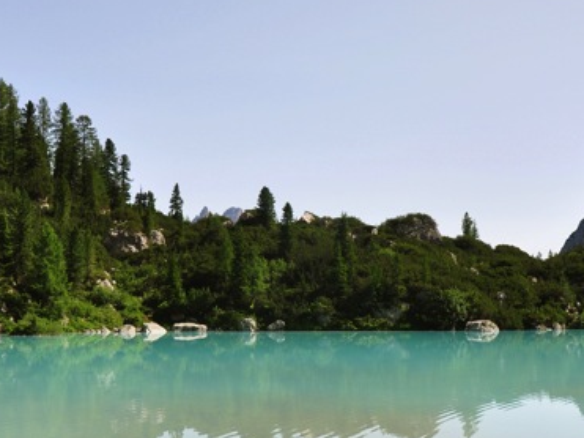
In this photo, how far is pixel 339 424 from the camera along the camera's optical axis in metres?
18.3

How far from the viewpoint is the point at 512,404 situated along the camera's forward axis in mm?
22345

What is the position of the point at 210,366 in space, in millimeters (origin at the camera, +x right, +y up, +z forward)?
(-4319, -7877, 38126)

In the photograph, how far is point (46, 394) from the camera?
2543 cm

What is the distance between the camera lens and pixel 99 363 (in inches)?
1599

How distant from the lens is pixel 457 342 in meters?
66.5

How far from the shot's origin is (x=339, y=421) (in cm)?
1880

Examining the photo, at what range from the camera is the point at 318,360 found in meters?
43.6

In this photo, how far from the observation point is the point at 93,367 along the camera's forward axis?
3730cm

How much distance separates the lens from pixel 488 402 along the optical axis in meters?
22.7

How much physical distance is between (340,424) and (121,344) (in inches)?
1881

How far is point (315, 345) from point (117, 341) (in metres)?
20.3

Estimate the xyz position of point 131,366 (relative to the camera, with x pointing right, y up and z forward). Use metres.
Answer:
(-8.62, -8.00, 38.85)

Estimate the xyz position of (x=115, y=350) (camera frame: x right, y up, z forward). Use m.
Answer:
(-12.92, -9.77, 53.20)
